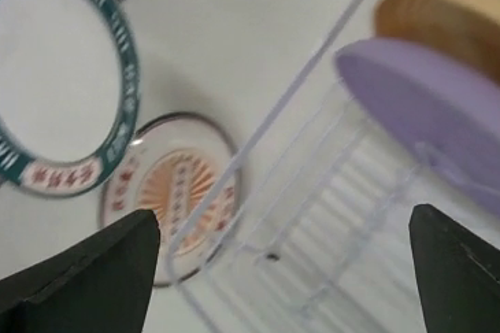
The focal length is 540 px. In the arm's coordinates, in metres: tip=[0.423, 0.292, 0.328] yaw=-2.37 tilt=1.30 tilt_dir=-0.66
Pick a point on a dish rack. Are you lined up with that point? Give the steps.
Dish rack: pixel (307, 295)
Going straight down, the gripper lands at: (476, 311)
Offset right in the image ≈ -0.137 m
Offset up in the image ≈ 0.021 m
Image right, in the arm's axes = (cos(yaw), sin(yaw)) = (cos(-2.37), sin(-2.37)) = (-0.717, -0.697)
Image up, in the arm's axes = (-sin(yaw), cos(yaw)) = (0.697, -0.717)
Move = offset right * image right + offset up * image up = -0.137 * (-0.717, -0.697) + 0.021 * (0.697, -0.717) = (0.113, 0.080) m
Target = tip + move = (0.423, 0.292) + (0.113, 0.080) = (0.536, 0.372) m
Distance to move = sqrt(0.113^2 + 0.080^2) = 0.138 m
Lined up (within 0.02 m)? 0.138 >= 0.02, so no
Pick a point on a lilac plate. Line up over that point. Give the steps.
Lilac plate: pixel (481, 137)
Going straight down, the gripper lands at: (476, 311)
Offset right in the image ≈ 0.041 m
Offset up in the image ≈ 0.061 m
Image right, in the arm's axes = (cos(yaw), sin(yaw)) = (cos(-2.37), sin(-2.37)) = (-0.717, -0.697)
Image up, in the arm's axes = (-sin(yaw), cos(yaw)) = (0.697, -0.717)
Move = offset right * image right + offset up * image up = 0.041 * (-0.717, -0.697) + 0.061 * (0.697, -0.717) = (0.013, -0.072) m
Target = tip + move = (0.423, 0.292) + (0.013, -0.072) = (0.436, 0.220) m
Distance to move = sqrt(0.013^2 + (-0.072)^2) = 0.073 m
Lined up already (within 0.02 m)? 0.073 >= 0.02, so no
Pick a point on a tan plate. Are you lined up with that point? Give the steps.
Tan plate: pixel (496, 33)
Going straight down, the gripper lands at: (476, 311)
Offset right in the image ≈ 0.056 m
Offset up in the image ≈ 0.106 m
Image right, in the arm's axes = (cos(yaw), sin(yaw)) = (cos(-2.37), sin(-2.37)) = (-0.717, -0.697)
Image up, in the arm's axes = (-sin(yaw), cos(yaw)) = (0.697, -0.717)
Move = offset right * image right + offset up * image up = 0.056 * (-0.717, -0.697) + 0.106 * (0.697, -0.717) = (0.034, -0.115) m
Target = tip + move = (0.423, 0.292) + (0.034, -0.115) = (0.457, 0.177) m
Distance to move = sqrt(0.034^2 + (-0.115)^2) = 0.120 m
Lined up (within 0.02 m)? 0.120 >= 0.02, so no
